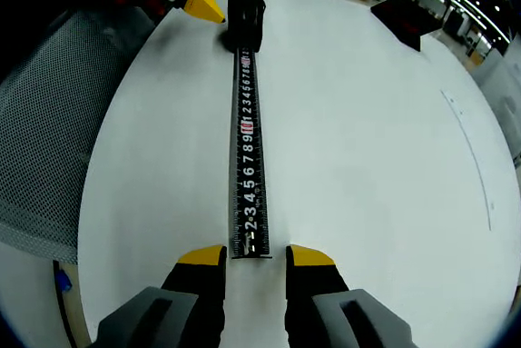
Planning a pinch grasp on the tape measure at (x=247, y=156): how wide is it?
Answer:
2.5 cm
